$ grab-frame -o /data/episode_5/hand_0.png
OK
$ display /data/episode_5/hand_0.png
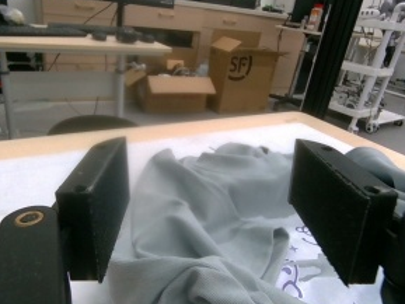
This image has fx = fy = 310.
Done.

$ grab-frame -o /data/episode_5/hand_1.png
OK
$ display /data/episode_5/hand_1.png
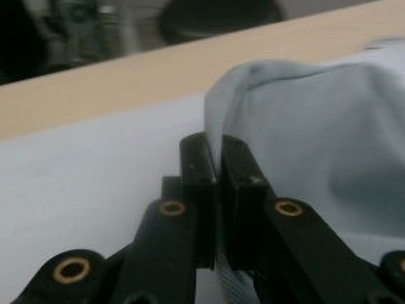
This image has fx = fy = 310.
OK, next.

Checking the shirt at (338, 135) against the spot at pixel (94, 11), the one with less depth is the shirt at (338, 135).
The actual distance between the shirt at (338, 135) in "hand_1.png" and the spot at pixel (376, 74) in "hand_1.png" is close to 4 cm.
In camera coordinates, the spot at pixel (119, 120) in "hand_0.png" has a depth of 105 cm.
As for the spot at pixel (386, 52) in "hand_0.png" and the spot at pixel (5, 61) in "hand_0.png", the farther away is the spot at pixel (386, 52) in "hand_0.png".
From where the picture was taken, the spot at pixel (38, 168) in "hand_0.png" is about 29 cm away.
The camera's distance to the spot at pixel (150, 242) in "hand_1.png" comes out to 6 cm.
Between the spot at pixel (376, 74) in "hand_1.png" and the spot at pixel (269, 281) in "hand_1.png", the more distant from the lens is the spot at pixel (376, 74) in "hand_1.png".
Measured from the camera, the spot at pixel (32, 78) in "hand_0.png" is 151 cm away.
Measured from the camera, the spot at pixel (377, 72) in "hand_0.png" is 250 cm away.
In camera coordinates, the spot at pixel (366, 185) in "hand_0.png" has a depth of 7 cm.
